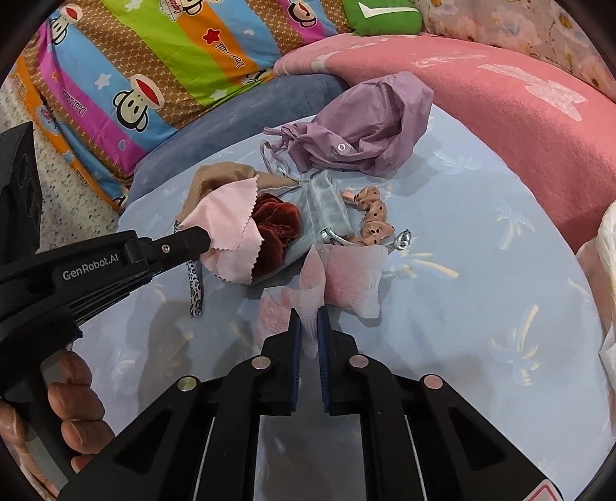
Which object lies further away from the lens, the spot at (320,432) or the spot at (446,279)? the spot at (446,279)
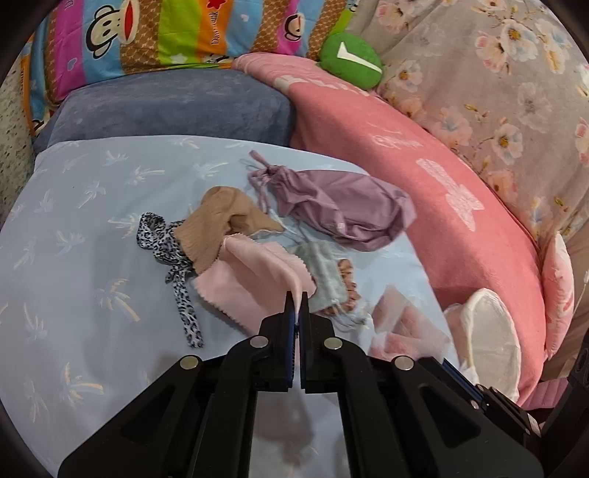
Which object lies further away from the lens, the spot at (471,228) or the spot at (378,283)? the spot at (471,228)
